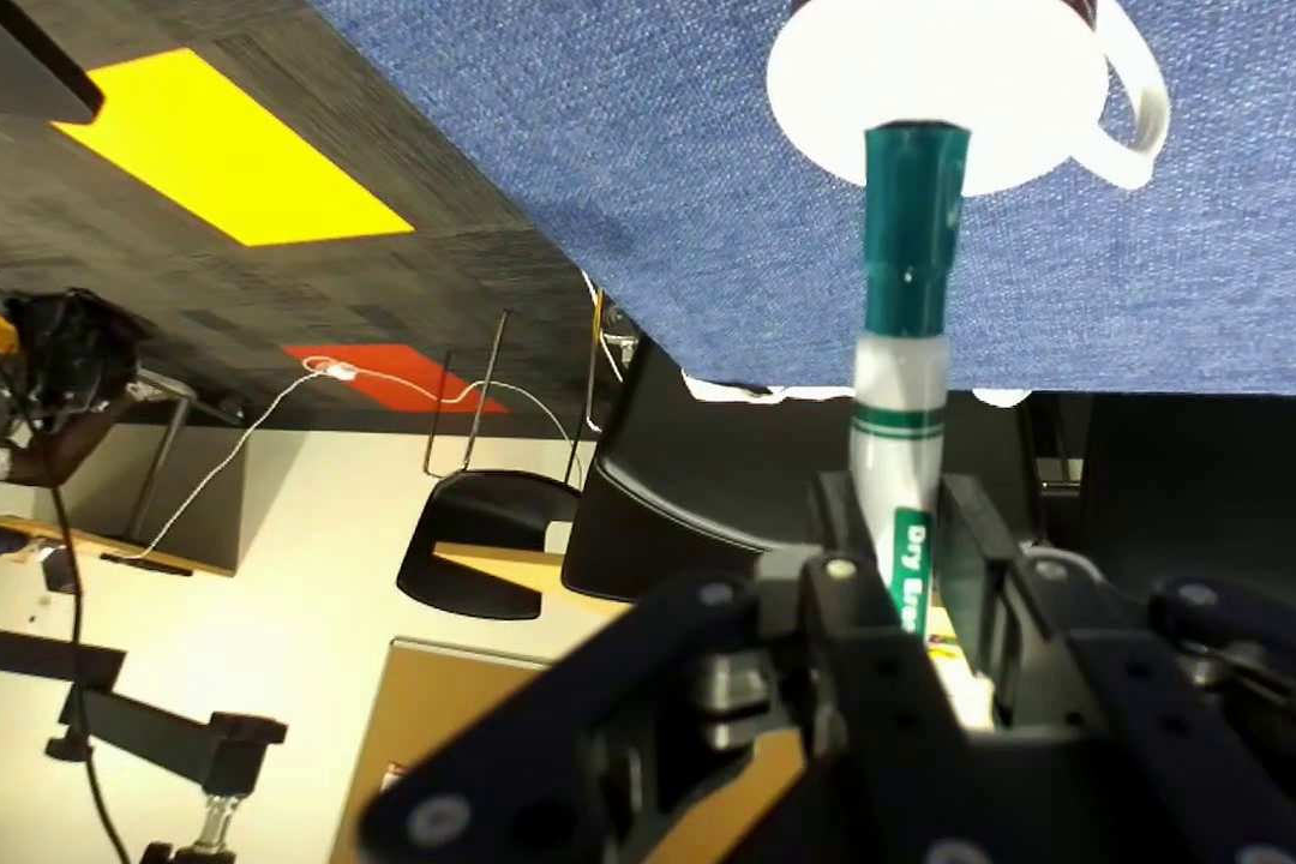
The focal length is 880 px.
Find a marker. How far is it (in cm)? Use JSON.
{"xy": [913, 151], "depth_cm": 14.6}
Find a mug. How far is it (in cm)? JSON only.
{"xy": [978, 64], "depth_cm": 23.4}
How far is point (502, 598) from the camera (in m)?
2.691
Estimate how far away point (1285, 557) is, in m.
0.986
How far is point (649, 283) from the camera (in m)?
0.585
